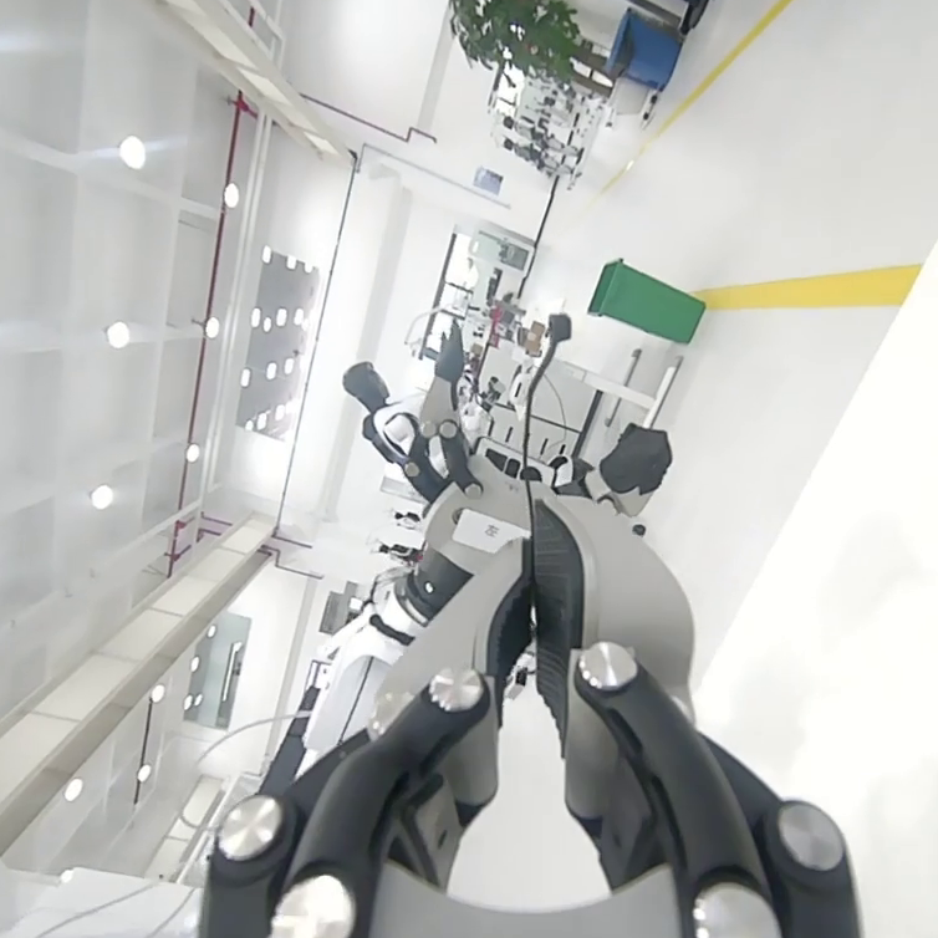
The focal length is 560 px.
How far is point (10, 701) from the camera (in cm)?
548.1
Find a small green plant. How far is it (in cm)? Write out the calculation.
Position in the image: (501, 26)
Endpoints: (450, 17), (586, 40)
Size in the image = sqrt((586 - 450)^2 + (40 - 17)^2) = 138 px
True size: about 109.1 cm
Distance from the camera = focal length * true size / size in the image = 560 * 109.1 / 138 = 442.7 cm
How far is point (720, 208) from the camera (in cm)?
264.2
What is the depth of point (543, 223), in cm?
647.1
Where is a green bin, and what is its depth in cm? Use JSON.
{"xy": [628, 295], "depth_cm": 239.0}
